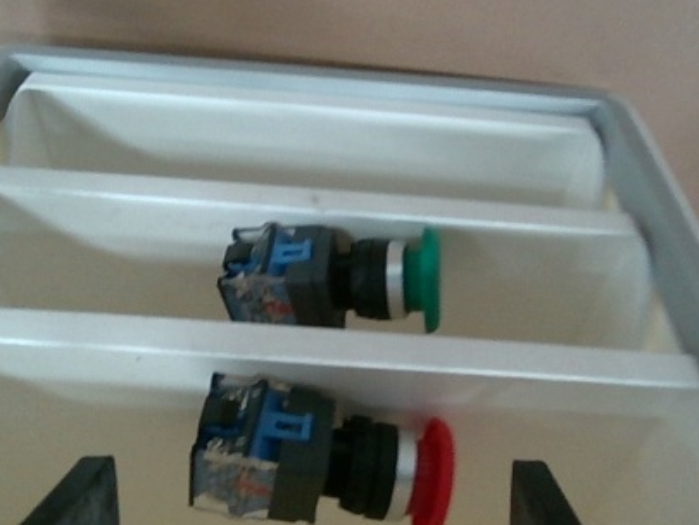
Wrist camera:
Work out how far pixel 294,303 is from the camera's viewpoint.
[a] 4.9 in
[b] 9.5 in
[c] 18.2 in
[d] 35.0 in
b
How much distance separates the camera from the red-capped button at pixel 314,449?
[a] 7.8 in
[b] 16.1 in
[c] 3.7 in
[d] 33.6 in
a
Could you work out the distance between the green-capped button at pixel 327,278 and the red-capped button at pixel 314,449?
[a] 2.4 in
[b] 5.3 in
a
